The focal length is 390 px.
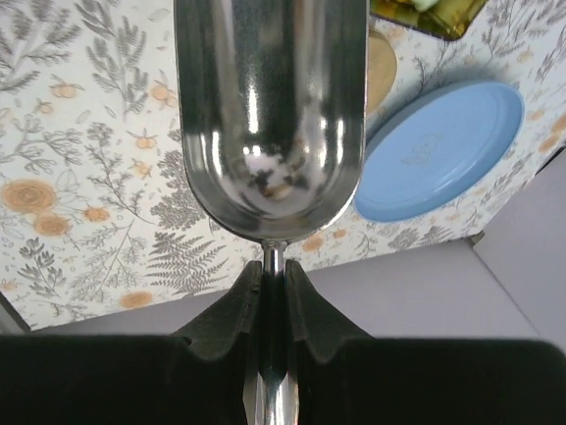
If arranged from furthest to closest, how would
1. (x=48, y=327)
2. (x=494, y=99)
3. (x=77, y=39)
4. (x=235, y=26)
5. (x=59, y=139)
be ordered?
(x=48, y=327), (x=494, y=99), (x=59, y=139), (x=77, y=39), (x=235, y=26)

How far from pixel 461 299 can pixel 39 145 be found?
0.648 metres

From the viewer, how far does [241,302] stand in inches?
3.77

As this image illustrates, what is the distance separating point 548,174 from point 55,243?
0.676 metres

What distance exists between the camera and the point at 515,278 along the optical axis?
66.7cm

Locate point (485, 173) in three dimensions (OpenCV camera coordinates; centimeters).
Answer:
(24.5, -4.8, 46.9)

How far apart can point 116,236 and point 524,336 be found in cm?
64.7

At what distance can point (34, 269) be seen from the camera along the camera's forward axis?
374 mm

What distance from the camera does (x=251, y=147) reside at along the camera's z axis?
125mm

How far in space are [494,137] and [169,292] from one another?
437mm

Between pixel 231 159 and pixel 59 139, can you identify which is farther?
pixel 59 139

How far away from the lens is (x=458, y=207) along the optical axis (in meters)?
0.584

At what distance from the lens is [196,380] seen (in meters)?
0.039

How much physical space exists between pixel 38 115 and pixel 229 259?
27.4cm

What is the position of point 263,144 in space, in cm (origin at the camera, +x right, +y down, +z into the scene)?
(-0.6, -2.2, 12.6)

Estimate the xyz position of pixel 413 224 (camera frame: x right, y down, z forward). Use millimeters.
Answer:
(194, 17, 575)

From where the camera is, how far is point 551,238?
0.601 metres

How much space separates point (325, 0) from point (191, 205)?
286 millimetres

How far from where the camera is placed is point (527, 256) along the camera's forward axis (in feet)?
2.112

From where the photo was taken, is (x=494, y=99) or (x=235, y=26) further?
(x=494, y=99)

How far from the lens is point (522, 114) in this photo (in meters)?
0.395

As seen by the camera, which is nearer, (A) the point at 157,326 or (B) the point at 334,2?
(B) the point at 334,2

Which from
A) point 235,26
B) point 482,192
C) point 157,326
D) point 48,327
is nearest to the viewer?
point 235,26
